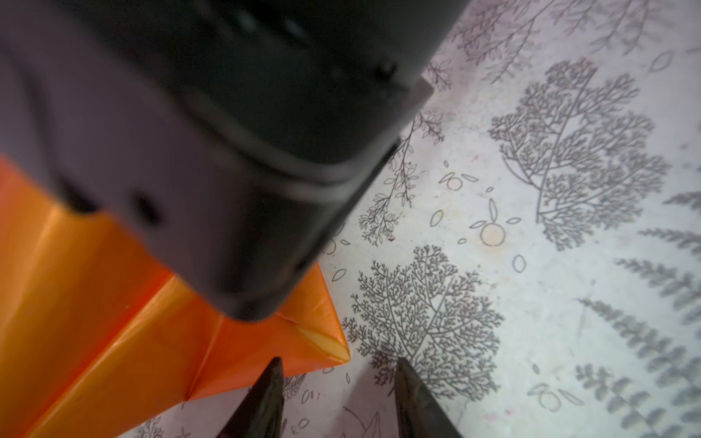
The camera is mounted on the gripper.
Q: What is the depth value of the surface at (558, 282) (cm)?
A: about 9.2 centimeters
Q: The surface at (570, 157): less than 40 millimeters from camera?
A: no
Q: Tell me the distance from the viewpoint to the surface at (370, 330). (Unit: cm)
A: about 11.0 centimeters
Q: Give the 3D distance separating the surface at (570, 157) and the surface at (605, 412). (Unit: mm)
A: about 86 millimeters
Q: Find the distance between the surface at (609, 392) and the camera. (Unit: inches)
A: about 3.2 inches
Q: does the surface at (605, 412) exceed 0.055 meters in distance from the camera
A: yes
